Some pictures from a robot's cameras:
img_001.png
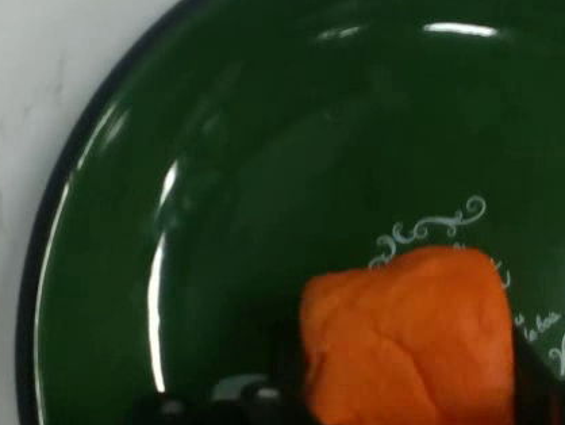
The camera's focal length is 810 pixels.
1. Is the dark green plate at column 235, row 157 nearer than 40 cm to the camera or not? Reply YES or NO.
YES
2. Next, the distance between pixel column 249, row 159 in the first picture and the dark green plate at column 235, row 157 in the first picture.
0.4 cm
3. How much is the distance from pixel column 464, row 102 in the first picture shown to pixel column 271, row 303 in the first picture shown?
7.7 cm
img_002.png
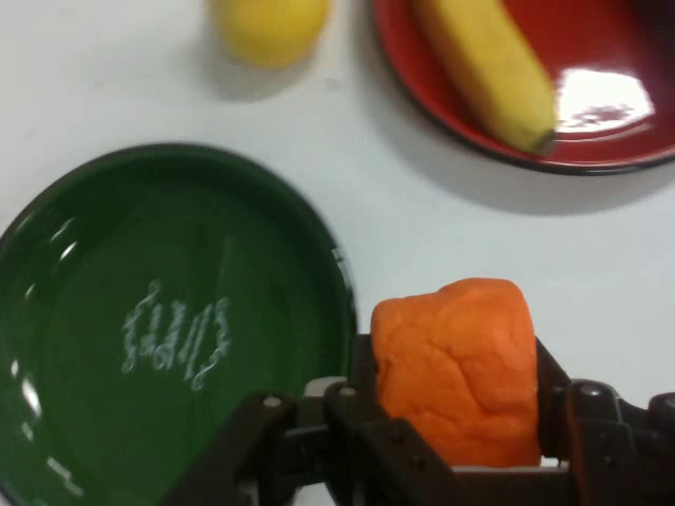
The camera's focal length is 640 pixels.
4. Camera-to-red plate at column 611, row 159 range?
34.8 cm
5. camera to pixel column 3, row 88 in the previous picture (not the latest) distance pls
23.3 cm
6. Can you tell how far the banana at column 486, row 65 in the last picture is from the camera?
34.4 cm
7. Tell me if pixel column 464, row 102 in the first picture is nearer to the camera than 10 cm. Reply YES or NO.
NO
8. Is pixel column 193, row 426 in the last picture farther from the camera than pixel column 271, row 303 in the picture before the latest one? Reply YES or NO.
YES
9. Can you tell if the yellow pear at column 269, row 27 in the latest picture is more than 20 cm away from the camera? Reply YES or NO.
YES
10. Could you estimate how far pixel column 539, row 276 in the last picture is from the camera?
36.0 cm
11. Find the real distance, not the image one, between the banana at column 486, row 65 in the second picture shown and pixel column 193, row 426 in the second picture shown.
25.2 cm
